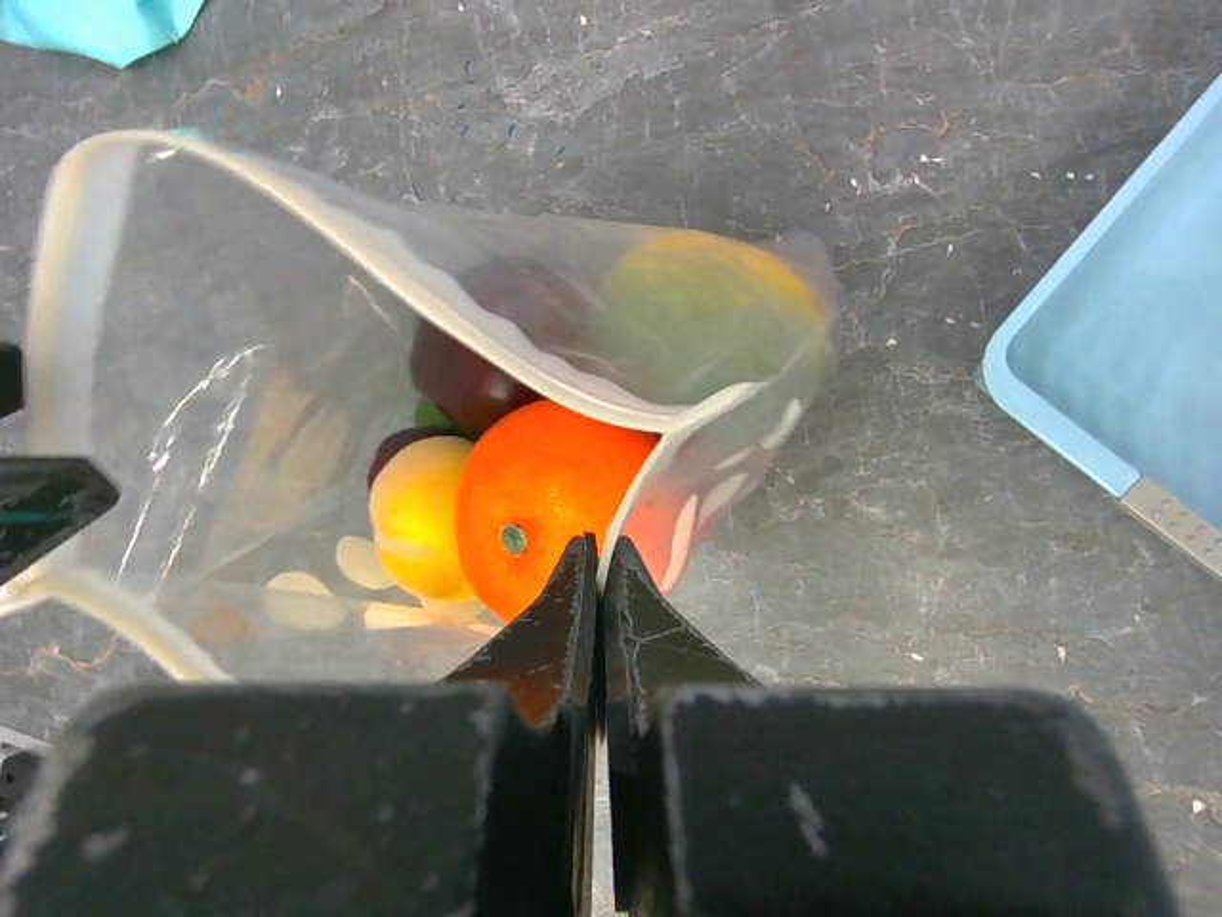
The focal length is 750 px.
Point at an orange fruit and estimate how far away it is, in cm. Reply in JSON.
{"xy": [413, 495], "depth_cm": 25.2}
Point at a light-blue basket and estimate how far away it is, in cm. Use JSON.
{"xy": [1104, 363], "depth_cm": 31.5}
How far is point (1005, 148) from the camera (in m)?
0.327
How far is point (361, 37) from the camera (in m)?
0.420
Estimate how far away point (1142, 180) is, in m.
0.241
